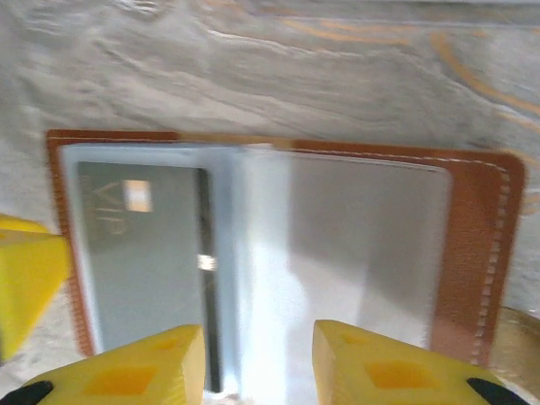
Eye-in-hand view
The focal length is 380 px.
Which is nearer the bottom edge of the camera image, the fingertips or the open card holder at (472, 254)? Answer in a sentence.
The fingertips are closer to the bottom edge than the open card holder at (472, 254).
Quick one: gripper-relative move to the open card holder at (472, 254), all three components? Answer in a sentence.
I'd say 6.1 centimeters to the right, 1.1 centimeters up and 2.1 centimeters forward.
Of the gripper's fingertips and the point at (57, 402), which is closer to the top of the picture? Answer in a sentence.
The gripper's fingertips are closer to the top edge than the point at (57, 402).
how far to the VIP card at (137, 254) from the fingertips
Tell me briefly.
Close to 6.6 centimeters.
